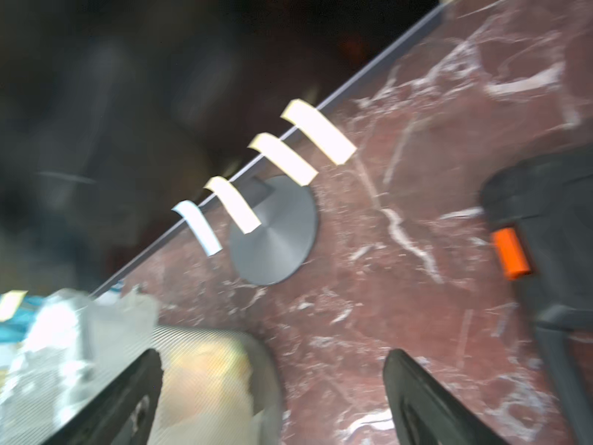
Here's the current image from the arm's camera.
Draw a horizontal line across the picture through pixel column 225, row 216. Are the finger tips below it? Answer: Yes.
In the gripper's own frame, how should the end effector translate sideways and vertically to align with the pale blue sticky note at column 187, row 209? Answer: 4.3 inches left, 1.7 inches down.
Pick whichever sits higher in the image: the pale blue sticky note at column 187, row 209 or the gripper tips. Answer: The pale blue sticky note at column 187, row 209.
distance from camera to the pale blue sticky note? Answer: 12.4 inches.
